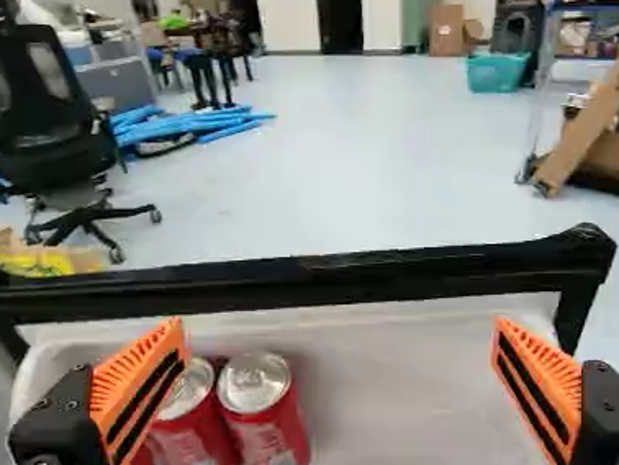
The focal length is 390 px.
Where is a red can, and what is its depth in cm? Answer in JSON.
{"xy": [256, 383], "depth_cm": 27.9}
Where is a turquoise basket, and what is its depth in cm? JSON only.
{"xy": [495, 72], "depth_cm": 370.0}
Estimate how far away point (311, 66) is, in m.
5.916
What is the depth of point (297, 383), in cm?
32.0
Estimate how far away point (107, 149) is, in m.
1.860
